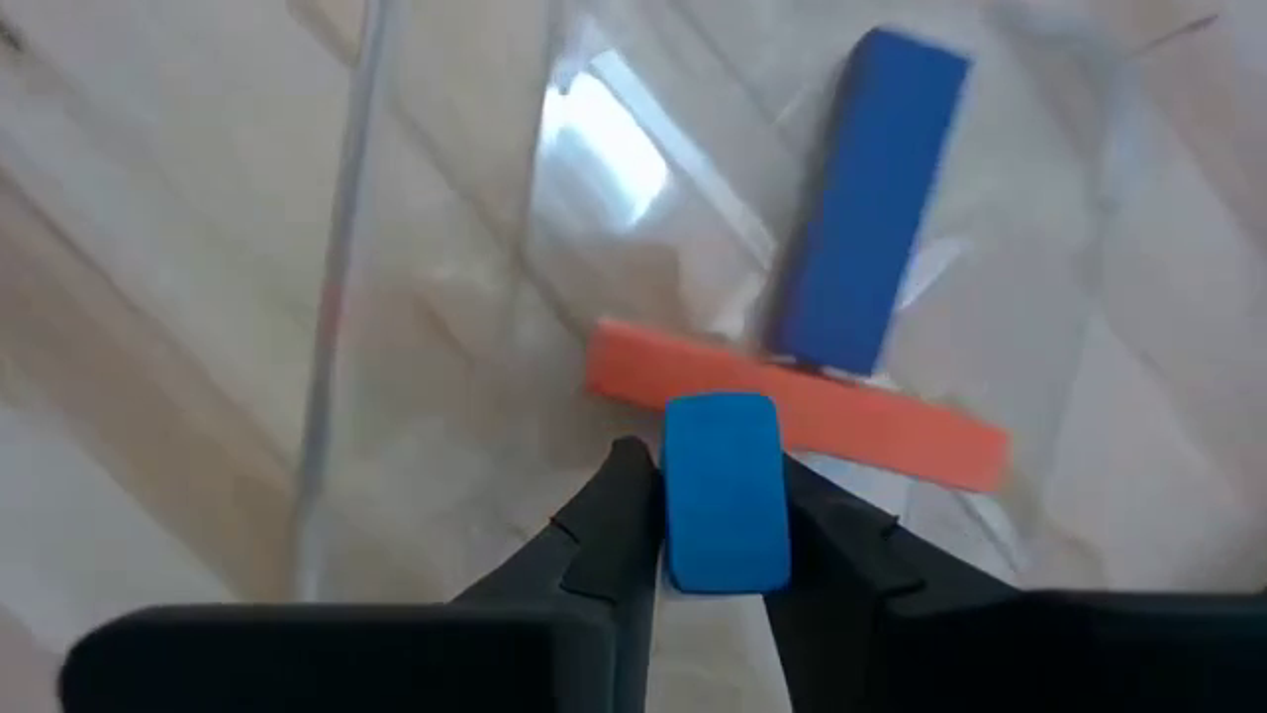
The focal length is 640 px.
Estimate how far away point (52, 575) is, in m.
0.162
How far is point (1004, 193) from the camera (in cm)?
16.5
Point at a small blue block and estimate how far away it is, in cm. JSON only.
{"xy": [723, 492], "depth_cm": 8.1}
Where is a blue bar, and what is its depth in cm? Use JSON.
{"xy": [872, 197], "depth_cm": 14.3}
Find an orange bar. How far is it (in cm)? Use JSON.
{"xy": [792, 405], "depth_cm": 13.3}
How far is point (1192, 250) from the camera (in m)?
0.170
